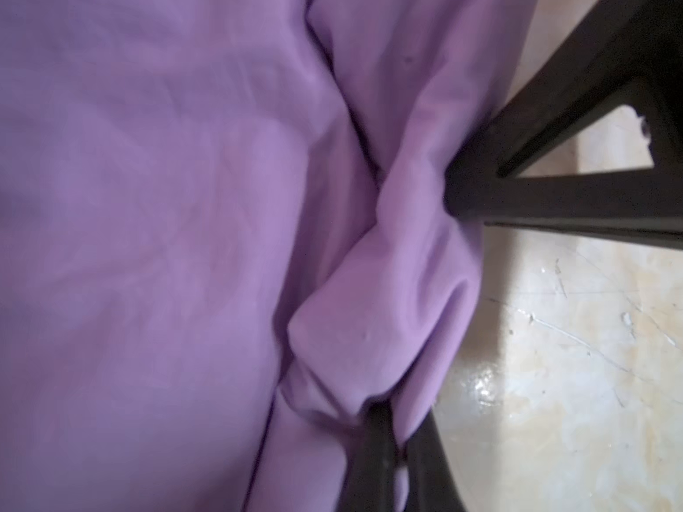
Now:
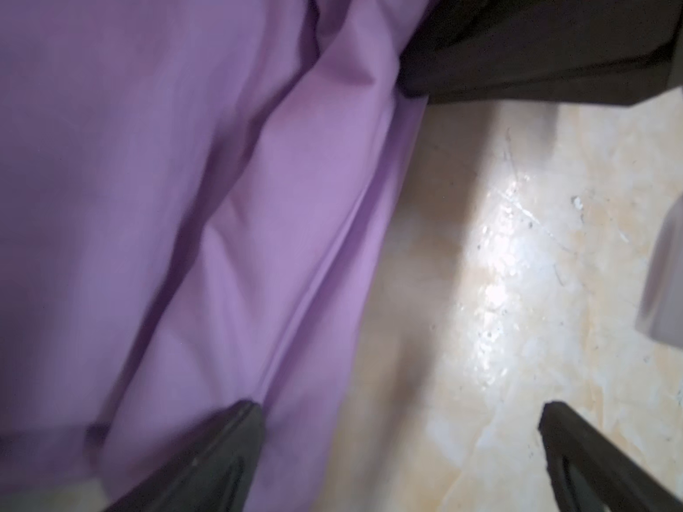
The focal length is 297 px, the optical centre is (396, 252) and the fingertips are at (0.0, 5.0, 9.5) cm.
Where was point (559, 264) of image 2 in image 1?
[618, 386]
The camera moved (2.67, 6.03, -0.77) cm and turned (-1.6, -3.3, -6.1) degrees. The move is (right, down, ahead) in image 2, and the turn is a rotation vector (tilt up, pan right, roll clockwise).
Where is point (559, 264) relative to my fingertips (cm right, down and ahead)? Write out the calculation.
Same point in image 1: (618, 386)
Lens distortion: small
Without the rotation = (618, 386) rotated by (1.6, 3.3, 6.1) degrees = (627, 406)
Shift in y = 406 - 264 = 142 px
Pixels from centre = 406 - 252 = 154 px
Depth = (focal length · move down - pixels from centre · move ahead) / shift = (297 · 6.03 - 154 · (-0.77)) / 142 = (1790.91 - (-118.58)) / 142 = 1909.49 / 142 = 13.4 cm
Right of the camera = (x - centre x) · depth / focal length = (559 - 396) · 13.4 / 297 = 7.4 cm
Down from the camera = (y - centre y) · depth / focal length = (264 - 252) · 13.4 / 297 = 0.5 cm
From the fingertips = (right, down, depth) - fingertips = (7.4, 0.5, 13.4) - (0.0, 5.0, 9.5) = (7.4, -4.5, 3.9) cm
Between the fingers? no
